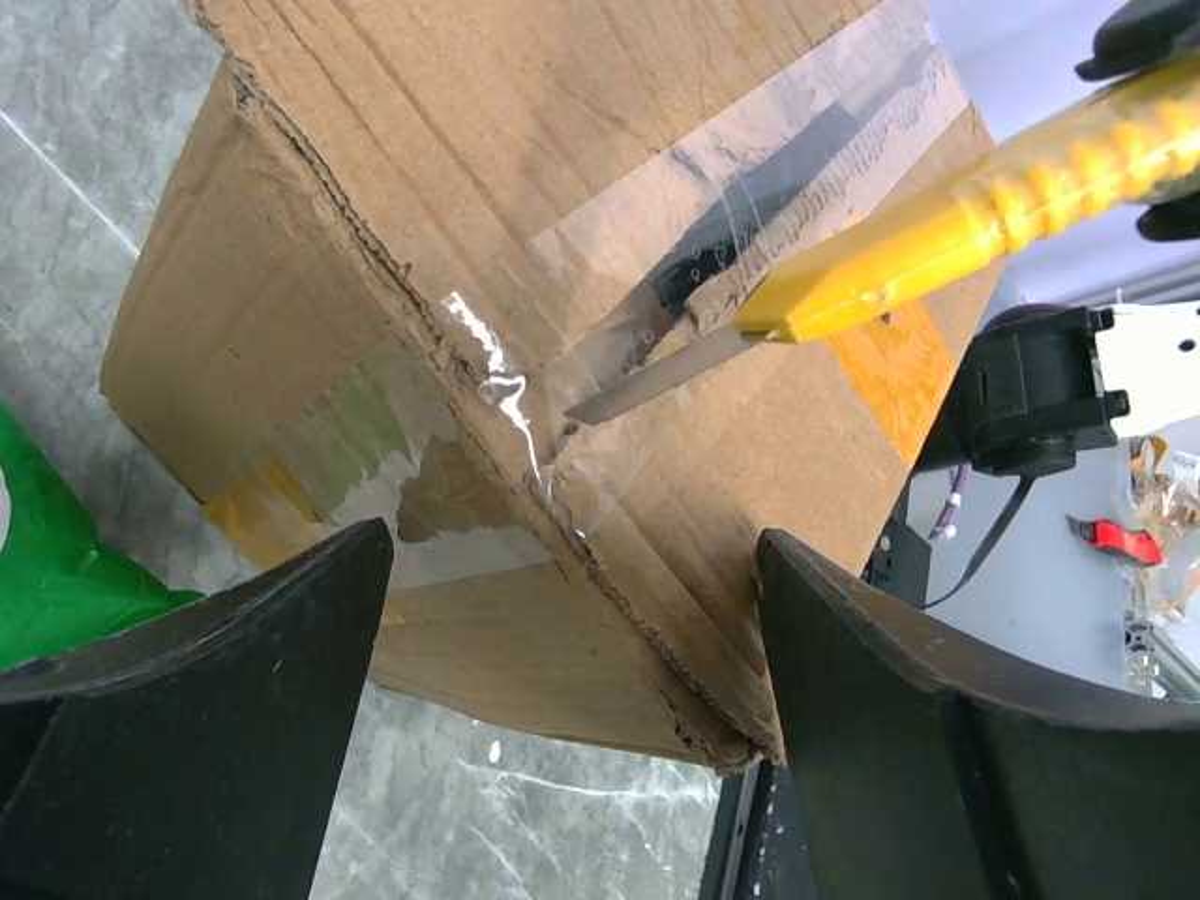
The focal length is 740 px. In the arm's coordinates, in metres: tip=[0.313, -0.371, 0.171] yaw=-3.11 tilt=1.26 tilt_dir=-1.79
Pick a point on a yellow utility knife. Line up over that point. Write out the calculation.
Yellow utility knife: pixel (1122, 145)
Going straight down, the gripper lands at: (568, 541)
Gap right in the image ~ -0.007 m (measured parallel to the ground, though from here the point appears right of the landing spot)
Gap up in the image ~ 0.024 m
Image right, in the arm's axes = (cos(yaw), sin(yaw)) = (cos(-3.11), sin(-3.11)) = (-1.000, -0.032)
Image up, in the arm's axes = (-sin(yaw), cos(yaw)) = (0.032, -1.000)
Move = gap right * image right + gap up * image up = -0.007 * (-1.000, -0.032) + 0.024 * (0.032, -1.000) = (0.008, -0.024) m
Target = tip + move = (0.313, -0.371) + (0.008, -0.024) = (0.321, -0.395) m
Distance to move = sqrt(0.008**2 + (-0.024)**2) = 0.025 m
Lined up before the move (within 0.02 m)? 0.025 >= 0.02, so no
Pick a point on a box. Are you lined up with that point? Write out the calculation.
Box: pixel (443, 214)
Going straight down, the gripper lands at: (568, 541)
Gap right in the image ~ -0.045 m
Gap up in the image ~ 0.042 m
Image right, in the arm's axes = (cos(yaw), sin(yaw)) = (cos(-3.11), sin(-3.11)) = (-1.000, -0.032)
Image up, in the arm's axes = (-sin(yaw), cos(yaw)) = (0.032, -1.000)
Move = gap right * image right + gap up * image up = -0.045 * (-1.000, -0.032) + 0.042 * (0.032, -1.000) = (0.046, -0.041) m
Target = tip + move = (0.313, -0.371) + (0.046, -0.041) = (0.359, -0.412) m
Distance to move = sqrt(0.046**2 + (-0.041)**2) = 0.062 m
Lined up (within 0.02 m)? 0.062 >= 0.02, so no
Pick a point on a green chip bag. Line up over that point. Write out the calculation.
Green chip bag: pixel (72, 591)
Going straight down, the gripper lands at: (568, 541)
Gap right in the image ~ -0.080 m
Gap up in the image ~ -0.008 m
Image right, in the arm's axes = (cos(yaw), sin(yaw)) = (cos(-3.11), sin(-3.11)) = (-1.000, -0.032)
Image up, in the arm's axes = (-sin(yaw), cos(yaw)) = (0.032, -1.000)
Move = gap right * image right + gap up * image up = -0.080 * (-1.000, -0.032) + (-0.008) * (0.032, -1.000) = (0.080, 0.011) m
Target = tip + move = (0.313, -0.371) + (0.080, 0.011) = (0.393, -0.360) m
Distance to move = sqrt(0.080**2 + 0.011**2) = 0.081 m
Lined up before the move (within 0.02 m)? 0.081 >= 0.02, so no
